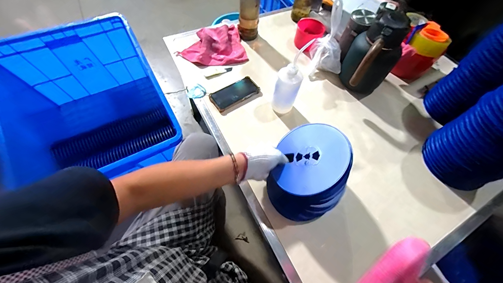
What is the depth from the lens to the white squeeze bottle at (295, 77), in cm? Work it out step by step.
Opposite edges: (308, 42), (285, 113)
Real span parallel to the image plane ≈ 21.4 cm
Apparent span = √((308 - 285)² + (113 - 42)²) = 75 px
Focal length ≈ 210 px
Depth = focal length × real span / apparent span = 210 × 21.4 / 75 = 59.9 cm
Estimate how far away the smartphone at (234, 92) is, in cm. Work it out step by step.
Opposite edges: (213, 104), (254, 82)
Real span parallel to the image plane ≈ 15.6 cm
Apparent span = √((254 - 213)² + (104 - 82)²) = 47 px
Depth = focal length × real span / apparent span = 210 × 15.6 / 47 = 69.7 cm
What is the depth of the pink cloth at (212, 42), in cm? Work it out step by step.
Opposite edges: (175, 52), (240, 42)
Real span parallel to the image plane ≈ 24.8 cm
Apparent span = √((240 - 175)² + (52 - 42)²) = 66 px
Depth = focal length × real span / apparent span = 210 × 24.8 / 66 = 78.9 cm
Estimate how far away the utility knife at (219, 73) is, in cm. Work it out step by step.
Opposite edges: (205, 77), (232, 67)
Real span parallel to the image plane ≈ 10.5 cm
Apparent span = √((232 - 205)² + (77 - 67)²) = 29 px
Depth = focal length × real span / apparent span = 210 × 10.5 / 29 = 76.0 cm
